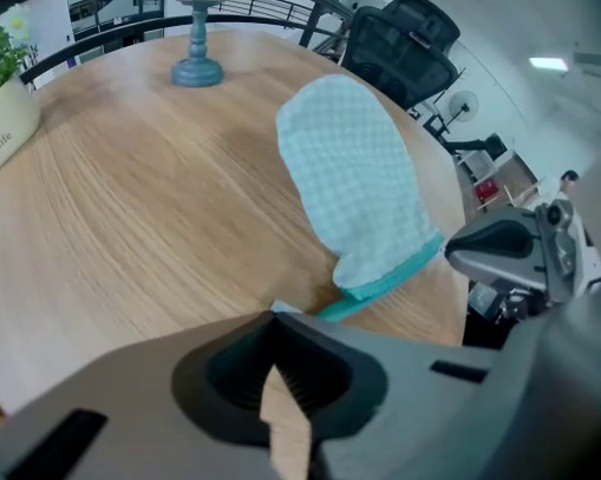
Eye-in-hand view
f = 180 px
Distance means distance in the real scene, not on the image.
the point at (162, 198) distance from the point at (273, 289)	10.0 centimeters
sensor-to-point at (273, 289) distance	11.2 centimeters
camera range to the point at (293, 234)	13.2 centimeters
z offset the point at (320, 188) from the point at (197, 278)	3.6 centimeters
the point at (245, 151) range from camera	14.3 centimeters
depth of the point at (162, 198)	10.0 centimeters
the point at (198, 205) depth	11.0 centimeters
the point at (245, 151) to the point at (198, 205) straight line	6.9 centimeters
